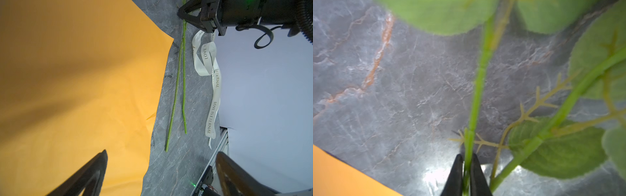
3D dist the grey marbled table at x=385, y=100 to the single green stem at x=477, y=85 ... 8 centimetres
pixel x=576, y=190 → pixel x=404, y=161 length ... 14 centimetres
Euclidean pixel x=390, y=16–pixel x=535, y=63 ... 11 centimetres
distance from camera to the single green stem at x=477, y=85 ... 9 centimetres
